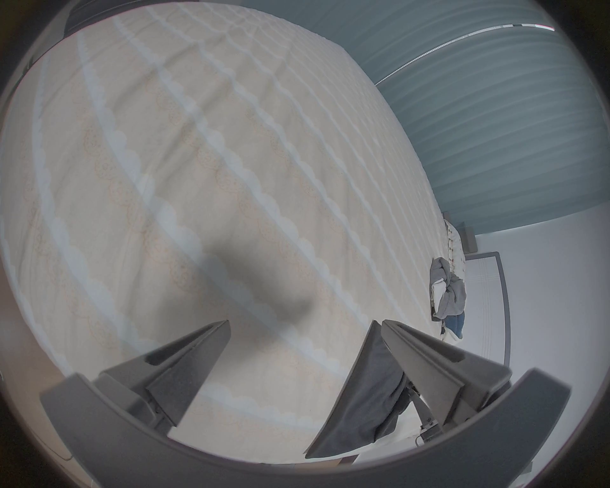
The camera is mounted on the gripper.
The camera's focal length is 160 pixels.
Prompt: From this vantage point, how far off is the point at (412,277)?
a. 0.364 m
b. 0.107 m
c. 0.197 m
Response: a. 0.364 m

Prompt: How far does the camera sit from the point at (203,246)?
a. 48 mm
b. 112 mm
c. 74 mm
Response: b. 112 mm

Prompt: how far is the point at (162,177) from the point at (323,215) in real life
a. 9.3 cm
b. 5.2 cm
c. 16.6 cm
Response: c. 16.6 cm

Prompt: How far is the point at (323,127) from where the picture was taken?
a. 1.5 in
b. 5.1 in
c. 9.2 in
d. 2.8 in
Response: c. 9.2 in

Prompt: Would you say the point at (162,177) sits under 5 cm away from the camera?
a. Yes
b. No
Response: b. No

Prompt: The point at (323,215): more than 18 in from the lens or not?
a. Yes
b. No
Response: b. No

